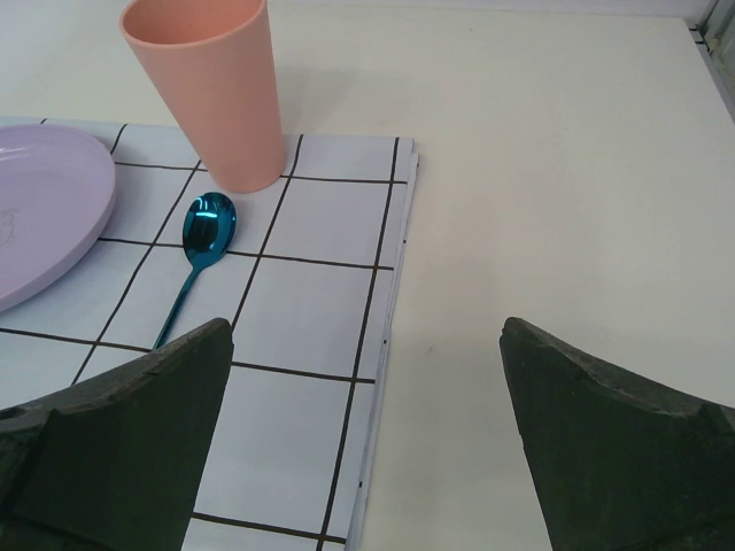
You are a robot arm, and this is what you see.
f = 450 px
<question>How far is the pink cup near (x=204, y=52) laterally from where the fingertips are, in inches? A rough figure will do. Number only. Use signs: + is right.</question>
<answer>-4</answer>
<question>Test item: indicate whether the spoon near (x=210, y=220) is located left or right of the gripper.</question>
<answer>left</answer>
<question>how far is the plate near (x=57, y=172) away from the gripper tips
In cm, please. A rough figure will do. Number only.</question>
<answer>36</answer>
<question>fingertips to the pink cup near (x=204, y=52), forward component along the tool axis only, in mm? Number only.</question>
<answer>173</answer>
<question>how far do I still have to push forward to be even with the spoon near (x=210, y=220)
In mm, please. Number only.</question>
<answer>141</answer>
